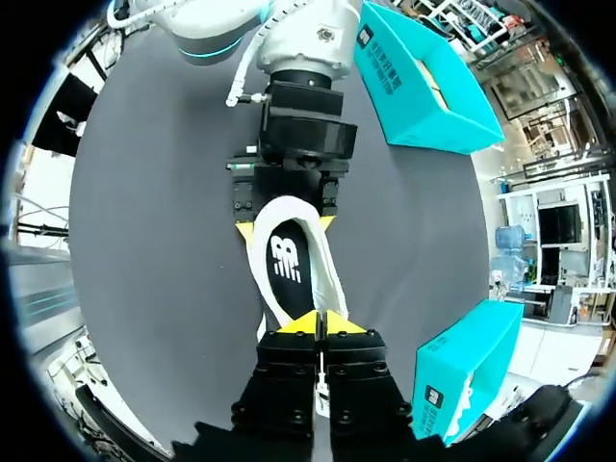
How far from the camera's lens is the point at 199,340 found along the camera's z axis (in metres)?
0.224

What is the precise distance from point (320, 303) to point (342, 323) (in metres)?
0.143

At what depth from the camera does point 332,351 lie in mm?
76

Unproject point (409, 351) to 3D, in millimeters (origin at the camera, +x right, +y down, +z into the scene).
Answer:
(174, 231, 334)

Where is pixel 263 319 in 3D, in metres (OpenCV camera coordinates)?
(-0.082, 0.113, 0.253)

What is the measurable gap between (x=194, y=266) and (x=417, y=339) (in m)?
0.414

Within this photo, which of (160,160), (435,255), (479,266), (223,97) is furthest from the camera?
(479,266)

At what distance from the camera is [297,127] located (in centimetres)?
12.9

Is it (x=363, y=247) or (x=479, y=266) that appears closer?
(x=363, y=247)

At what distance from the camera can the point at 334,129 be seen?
134 mm

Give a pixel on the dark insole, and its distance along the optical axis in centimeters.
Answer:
(288,265), 23.5 centimeters

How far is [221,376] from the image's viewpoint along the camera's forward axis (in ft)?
0.748

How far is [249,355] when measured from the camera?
0.806 feet

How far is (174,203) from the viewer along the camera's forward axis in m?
0.225

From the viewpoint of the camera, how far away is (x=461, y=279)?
38.7cm

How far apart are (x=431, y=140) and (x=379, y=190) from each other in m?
0.160

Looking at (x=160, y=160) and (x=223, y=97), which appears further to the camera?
(x=223, y=97)

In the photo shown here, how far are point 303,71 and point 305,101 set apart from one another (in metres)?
0.032
